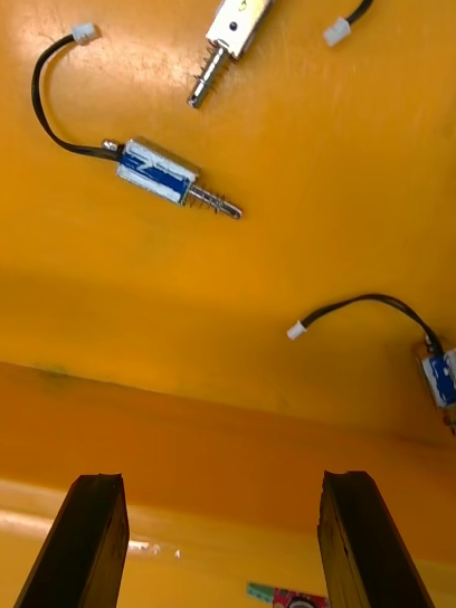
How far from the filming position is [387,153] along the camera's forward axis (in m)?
0.173

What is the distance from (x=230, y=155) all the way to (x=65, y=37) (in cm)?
7.7

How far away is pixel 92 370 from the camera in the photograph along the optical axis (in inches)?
8.83

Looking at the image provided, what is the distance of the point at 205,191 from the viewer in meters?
0.175

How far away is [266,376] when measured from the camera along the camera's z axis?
0.717ft

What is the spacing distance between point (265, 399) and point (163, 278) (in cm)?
8.0

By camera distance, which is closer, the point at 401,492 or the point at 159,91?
the point at 159,91

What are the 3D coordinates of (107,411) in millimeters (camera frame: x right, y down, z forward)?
(-58, 52, 213)

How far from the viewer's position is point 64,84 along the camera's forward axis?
170 millimetres

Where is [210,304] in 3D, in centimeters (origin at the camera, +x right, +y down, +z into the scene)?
(-0.8, 0.0, 20.5)

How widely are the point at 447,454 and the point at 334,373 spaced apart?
0.073 meters

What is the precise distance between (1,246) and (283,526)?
0.171 meters

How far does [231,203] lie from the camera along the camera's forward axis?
180 millimetres

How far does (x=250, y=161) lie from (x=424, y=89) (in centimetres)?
7.1

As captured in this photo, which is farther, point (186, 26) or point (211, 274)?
point (211, 274)

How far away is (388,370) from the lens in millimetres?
212

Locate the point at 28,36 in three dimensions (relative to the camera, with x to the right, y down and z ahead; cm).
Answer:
(-7.8, -10.4, 16.3)

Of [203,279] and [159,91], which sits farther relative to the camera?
[203,279]

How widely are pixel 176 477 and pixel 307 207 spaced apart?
126 mm

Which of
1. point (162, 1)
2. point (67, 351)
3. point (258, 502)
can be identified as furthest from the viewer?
point (67, 351)

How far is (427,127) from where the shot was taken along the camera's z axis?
16.8cm

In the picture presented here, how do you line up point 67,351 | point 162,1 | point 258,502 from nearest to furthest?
point 162,1, point 258,502, point 67,351

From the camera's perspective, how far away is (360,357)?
0.211 metres
